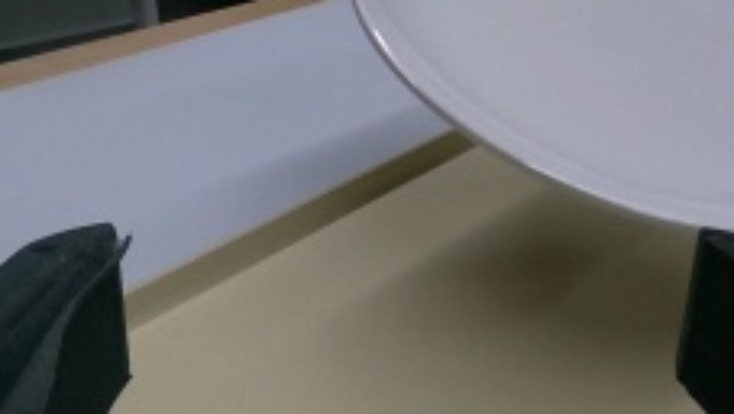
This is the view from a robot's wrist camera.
In camera coordinates, the surface at 493,289 has a depth of 0.29 meters.
The surface at 493,289 lies at a distance from the surface at 615,389 of about 0.06 meters.
Measured from the camera, the surface at 535,341 is 0.26 meters away.
From the viewpoint of this photo, the surface at 17,176 is 0.35 meters away.
